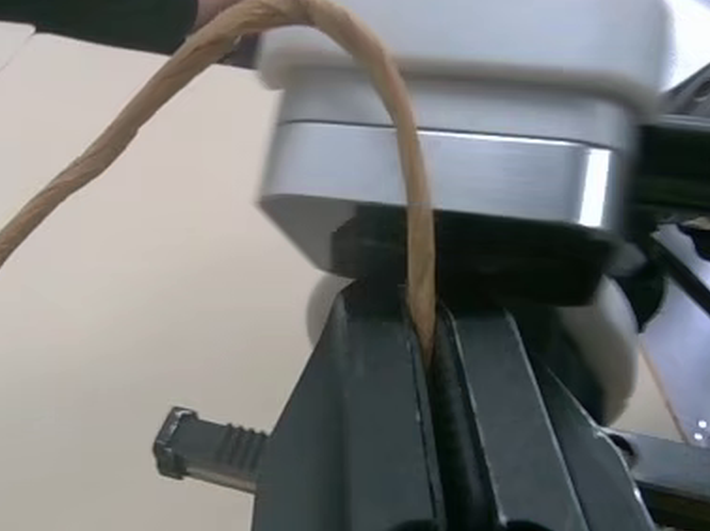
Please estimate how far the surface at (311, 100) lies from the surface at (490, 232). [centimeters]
3 cm
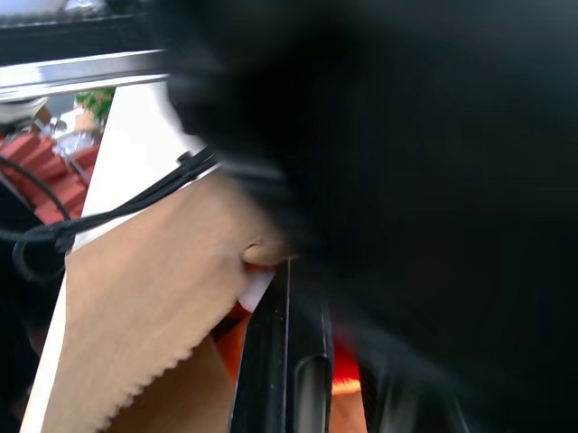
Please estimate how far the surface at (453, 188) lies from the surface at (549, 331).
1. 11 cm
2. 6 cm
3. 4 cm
3
